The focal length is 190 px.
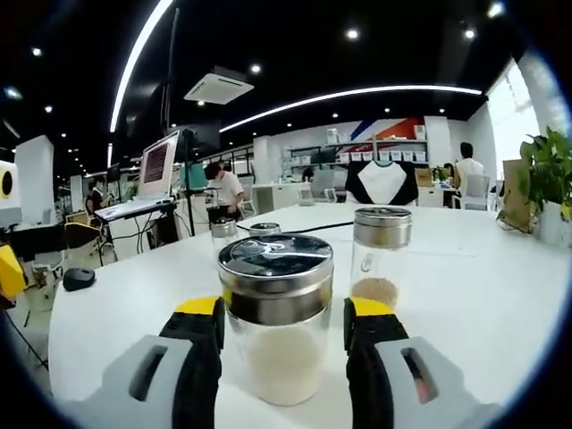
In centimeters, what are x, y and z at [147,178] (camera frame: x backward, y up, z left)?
(-62.7, 14.9, 56.8)

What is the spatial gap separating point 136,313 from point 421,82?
4.424 meters

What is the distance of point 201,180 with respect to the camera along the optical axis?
1.657 meters

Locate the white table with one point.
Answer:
(125, 295)

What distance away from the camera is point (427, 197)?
1975 millimetres

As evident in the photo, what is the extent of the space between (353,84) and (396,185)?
10.521 ft

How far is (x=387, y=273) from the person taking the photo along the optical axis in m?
0.133

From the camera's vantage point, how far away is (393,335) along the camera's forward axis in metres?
0.060

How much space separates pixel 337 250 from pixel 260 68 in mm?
2868

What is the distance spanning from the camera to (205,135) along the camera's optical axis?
1710 millimetres

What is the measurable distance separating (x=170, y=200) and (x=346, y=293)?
55.3 centimetres

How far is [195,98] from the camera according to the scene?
101.84 inches

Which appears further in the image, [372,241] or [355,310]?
[372,241]

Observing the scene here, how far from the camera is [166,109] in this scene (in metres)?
0.607

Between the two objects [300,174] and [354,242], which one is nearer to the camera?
[354,242]

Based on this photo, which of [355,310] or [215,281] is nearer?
[355,310]

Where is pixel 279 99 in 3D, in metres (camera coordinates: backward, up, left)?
(-3.801, 2.651, 0.117)

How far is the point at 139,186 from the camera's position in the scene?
671 mm
